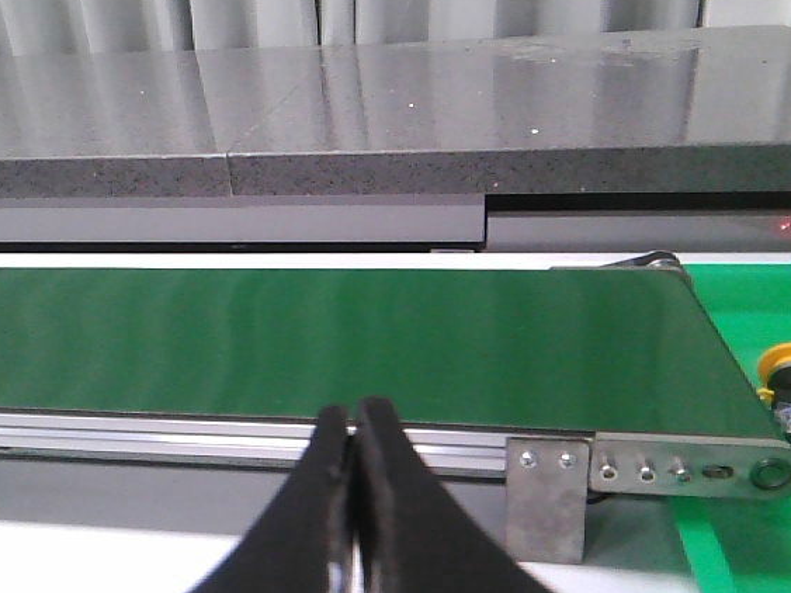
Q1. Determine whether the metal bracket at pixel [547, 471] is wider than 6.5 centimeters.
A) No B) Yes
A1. A) No

